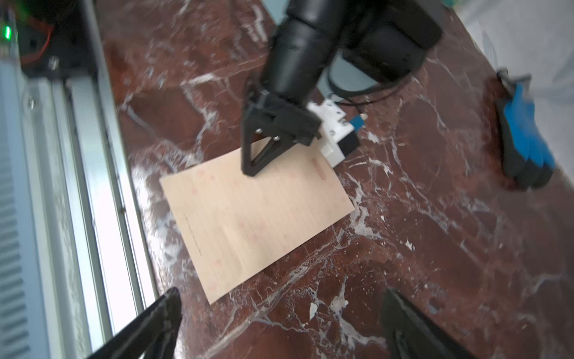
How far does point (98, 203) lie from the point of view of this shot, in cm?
~21.8 cm
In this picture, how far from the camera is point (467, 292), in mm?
~286 mm
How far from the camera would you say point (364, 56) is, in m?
~0.191 m
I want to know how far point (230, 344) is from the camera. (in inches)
~8.3 in
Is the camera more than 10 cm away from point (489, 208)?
yes
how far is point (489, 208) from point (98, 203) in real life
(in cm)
~55.9 cm
